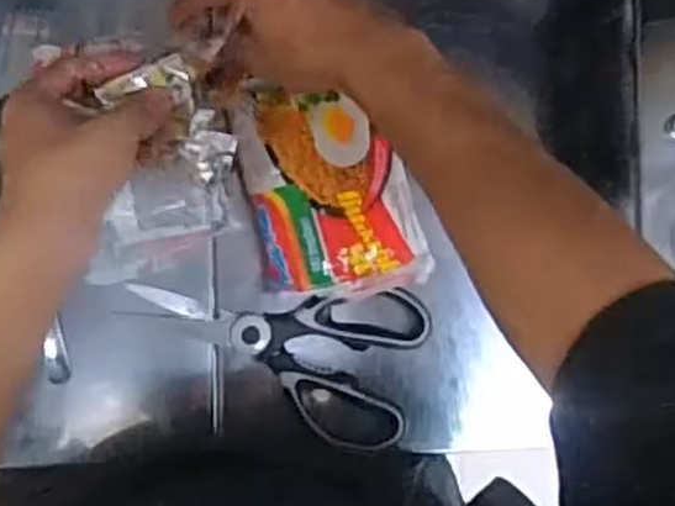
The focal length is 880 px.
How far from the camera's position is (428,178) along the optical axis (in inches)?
16.86

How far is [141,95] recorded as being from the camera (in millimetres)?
484

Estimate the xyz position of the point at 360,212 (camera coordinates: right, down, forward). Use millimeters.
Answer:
(14, -25, 532)

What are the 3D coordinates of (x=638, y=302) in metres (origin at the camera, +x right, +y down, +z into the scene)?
(0.119, 0.020, 0.352)

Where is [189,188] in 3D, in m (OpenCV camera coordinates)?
(-0.087, -0.038, 0.508)

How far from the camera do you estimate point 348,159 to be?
1.754ft

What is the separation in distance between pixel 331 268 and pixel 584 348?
0.192 meters

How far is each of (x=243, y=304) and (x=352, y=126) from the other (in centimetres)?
13.0

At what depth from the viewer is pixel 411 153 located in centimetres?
43.3

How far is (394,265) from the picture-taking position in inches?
21.11

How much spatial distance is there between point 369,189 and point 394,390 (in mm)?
131

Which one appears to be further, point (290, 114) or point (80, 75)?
point (290, 114)

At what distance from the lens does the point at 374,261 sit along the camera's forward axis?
530 millimetres

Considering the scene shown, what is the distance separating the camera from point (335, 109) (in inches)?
21.17

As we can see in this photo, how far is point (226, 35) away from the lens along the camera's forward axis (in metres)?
0.483

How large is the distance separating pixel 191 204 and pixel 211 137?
49 mm

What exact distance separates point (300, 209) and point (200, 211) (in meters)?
0.061

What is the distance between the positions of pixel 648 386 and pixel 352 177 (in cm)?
23.7

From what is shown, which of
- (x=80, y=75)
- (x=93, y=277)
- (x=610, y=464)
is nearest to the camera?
(x=610, y=464)

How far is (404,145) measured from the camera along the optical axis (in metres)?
0.436

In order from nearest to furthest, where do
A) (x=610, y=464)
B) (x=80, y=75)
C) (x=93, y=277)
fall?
(x=610, y=464), (x=80, y=75), (x=93, y=277)

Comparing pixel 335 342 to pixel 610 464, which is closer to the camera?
pixel 610 464
